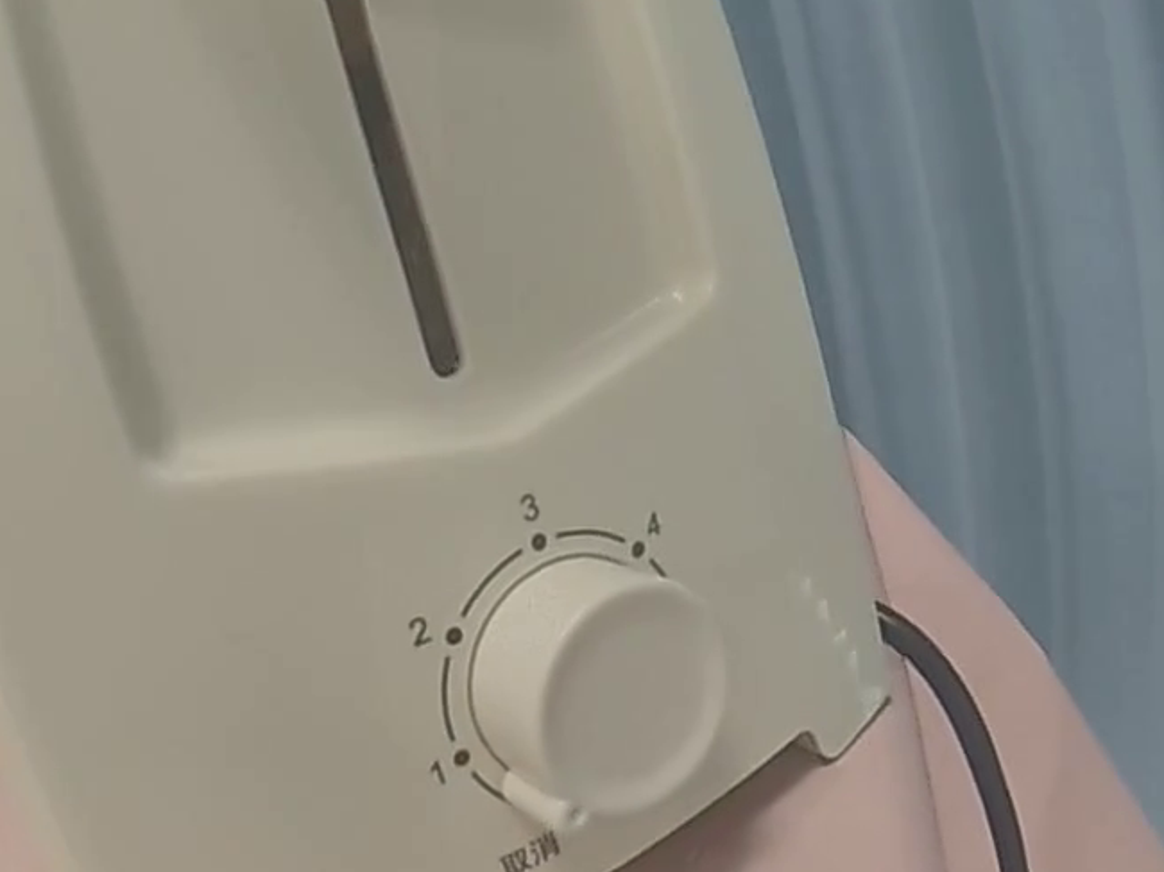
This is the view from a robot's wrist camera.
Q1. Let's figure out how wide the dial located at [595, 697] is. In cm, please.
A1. 3.1

